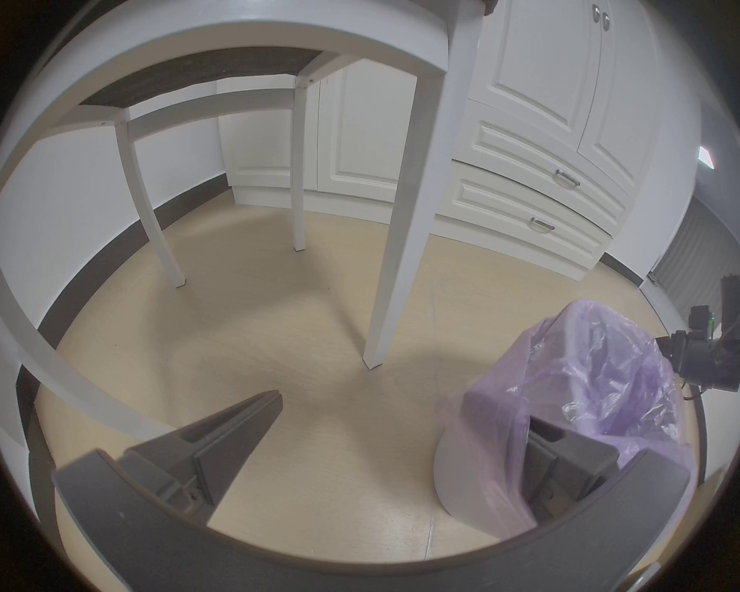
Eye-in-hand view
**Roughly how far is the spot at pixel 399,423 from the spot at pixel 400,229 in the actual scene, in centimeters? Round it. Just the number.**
26

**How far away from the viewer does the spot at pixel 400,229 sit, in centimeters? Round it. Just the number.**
15

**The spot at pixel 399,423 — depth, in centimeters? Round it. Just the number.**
26

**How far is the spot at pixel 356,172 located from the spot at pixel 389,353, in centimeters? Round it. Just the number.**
55

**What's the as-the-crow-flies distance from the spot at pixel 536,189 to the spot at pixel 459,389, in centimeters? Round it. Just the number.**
65

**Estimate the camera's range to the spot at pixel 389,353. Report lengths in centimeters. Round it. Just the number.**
34

